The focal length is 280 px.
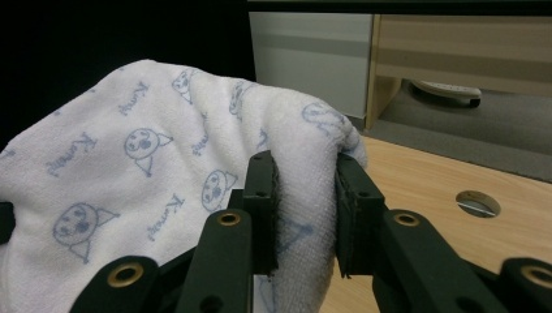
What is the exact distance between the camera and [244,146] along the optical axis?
5.00 inches

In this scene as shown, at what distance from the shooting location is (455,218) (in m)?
0.356

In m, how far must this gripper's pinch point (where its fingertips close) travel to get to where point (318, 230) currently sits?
0.031

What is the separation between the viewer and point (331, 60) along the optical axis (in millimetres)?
1431

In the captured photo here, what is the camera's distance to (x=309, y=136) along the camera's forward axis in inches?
3.64

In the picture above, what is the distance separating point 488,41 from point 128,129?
1.363 metres

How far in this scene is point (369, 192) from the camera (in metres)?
0.078

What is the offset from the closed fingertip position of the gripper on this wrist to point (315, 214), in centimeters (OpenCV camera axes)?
(0.4, 1.1, -2.5)

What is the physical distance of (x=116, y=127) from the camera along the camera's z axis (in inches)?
6.34

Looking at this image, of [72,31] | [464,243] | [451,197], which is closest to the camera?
[464,243]

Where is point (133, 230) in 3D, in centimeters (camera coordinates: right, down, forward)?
(-7.1, 3.7, 14.0)

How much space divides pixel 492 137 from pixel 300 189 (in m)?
1.662

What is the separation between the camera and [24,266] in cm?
13.3

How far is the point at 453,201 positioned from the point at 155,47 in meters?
1.057

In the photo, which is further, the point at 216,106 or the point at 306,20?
the point at 306,20

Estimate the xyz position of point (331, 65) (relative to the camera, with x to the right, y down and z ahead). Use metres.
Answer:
(0.286, -0.461, 1.446)

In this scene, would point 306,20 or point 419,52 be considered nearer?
point 419,52

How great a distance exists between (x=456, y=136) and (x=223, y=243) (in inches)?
64.71

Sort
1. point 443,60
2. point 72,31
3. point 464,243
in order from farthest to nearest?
point 443,60 > point 72,31 > point 464,243

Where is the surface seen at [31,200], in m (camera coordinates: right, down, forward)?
(-0.120, 0.022, 0.138)

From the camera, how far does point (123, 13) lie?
91.7cm

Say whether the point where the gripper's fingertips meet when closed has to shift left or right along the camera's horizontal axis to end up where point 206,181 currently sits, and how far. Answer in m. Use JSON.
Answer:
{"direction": "left", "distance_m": 0.043}

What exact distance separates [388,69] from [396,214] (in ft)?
4.697

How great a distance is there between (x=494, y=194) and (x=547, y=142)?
4.383 ft

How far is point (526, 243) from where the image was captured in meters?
0.319

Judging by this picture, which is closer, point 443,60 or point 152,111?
point 152,111

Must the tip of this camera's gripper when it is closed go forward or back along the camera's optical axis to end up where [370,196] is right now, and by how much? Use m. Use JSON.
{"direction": "back", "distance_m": 0.037}
